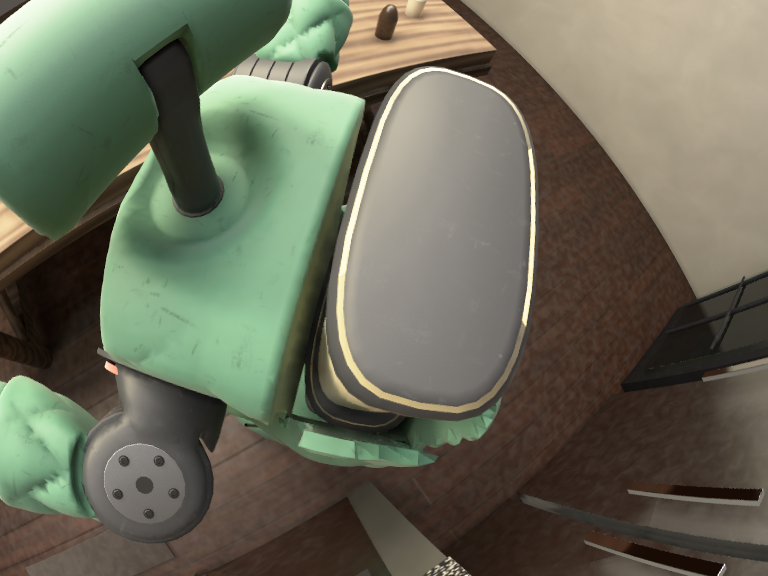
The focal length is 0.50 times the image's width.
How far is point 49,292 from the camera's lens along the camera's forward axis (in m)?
1.199

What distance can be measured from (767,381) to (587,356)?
2.998ft

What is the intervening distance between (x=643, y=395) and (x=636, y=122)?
160.5 cm

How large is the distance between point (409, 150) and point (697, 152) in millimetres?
2326

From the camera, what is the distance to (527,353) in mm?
1572

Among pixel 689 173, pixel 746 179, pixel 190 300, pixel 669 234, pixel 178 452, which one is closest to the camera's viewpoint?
pixel 190 300

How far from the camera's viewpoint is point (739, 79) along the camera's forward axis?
1.125 meters

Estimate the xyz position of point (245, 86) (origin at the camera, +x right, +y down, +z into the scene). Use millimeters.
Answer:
(-121, -176, 287)

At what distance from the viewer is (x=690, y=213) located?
5.858 feet

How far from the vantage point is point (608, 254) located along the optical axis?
6.102 ft

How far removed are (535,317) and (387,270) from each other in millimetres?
1600

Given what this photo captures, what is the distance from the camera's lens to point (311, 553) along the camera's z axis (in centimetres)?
86.7

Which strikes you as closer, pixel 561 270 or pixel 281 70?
pixel 281 70

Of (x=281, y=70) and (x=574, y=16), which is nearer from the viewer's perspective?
(x=281, y=70)

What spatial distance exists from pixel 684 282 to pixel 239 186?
2.690 m

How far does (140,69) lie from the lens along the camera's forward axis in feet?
0.442

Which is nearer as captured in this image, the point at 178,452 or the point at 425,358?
the point at 425,358

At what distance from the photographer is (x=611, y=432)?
4.257 ft

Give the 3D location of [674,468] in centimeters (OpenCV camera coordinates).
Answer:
(87.4, 54.3, 82.7)

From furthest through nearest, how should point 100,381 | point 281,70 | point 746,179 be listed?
point 746,179 > point 100,381 > point 281,70

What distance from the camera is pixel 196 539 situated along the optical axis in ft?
3.526

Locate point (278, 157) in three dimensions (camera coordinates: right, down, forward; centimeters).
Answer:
(-7.9, -9.7, 26.7)

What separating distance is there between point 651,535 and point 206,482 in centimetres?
108.8
